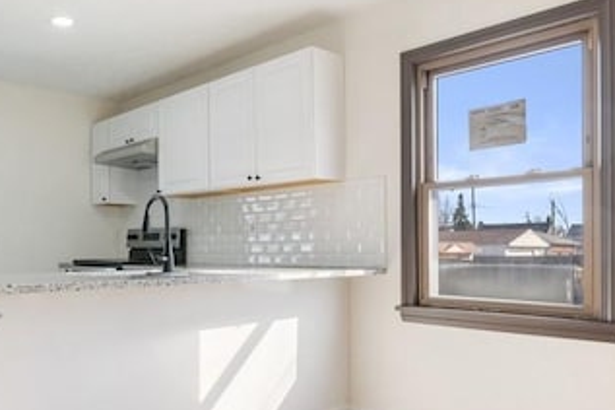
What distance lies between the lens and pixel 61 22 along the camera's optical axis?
3550 millimetres

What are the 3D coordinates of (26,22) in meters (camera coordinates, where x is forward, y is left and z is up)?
(3.51, 1.79, 1.17)

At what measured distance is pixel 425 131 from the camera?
3.54m

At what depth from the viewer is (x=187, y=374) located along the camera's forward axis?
8.77 feet

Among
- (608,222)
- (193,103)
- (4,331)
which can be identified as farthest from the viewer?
(193,103)

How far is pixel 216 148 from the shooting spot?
415cm

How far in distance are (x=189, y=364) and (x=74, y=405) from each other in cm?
61

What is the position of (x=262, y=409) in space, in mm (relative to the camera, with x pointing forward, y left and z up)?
(3061, 246, -1074)

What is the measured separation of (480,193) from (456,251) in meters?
0.34

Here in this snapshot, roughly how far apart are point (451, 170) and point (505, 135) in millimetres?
322

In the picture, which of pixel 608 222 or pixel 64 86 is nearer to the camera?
pixel 608 222

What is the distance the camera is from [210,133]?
4.20m

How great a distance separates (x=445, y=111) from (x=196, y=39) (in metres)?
1.73

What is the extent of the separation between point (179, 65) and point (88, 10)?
1218 mm

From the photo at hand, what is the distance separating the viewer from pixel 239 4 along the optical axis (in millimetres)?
3516

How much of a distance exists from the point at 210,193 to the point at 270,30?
131 centimetres

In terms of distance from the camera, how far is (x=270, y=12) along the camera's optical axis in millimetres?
3673

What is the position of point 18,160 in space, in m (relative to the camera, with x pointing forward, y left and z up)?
(4.78, 2.53, 0.40)

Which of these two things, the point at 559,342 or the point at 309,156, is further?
the point at 309,156

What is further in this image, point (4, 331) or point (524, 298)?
point (524, 298)

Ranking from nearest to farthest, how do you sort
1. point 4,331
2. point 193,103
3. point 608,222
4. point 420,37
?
point 4,331, point 608,222, point 420,37, point 193,103

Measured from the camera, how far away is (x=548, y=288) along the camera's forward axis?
3.09m

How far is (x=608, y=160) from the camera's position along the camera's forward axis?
2.88 meters
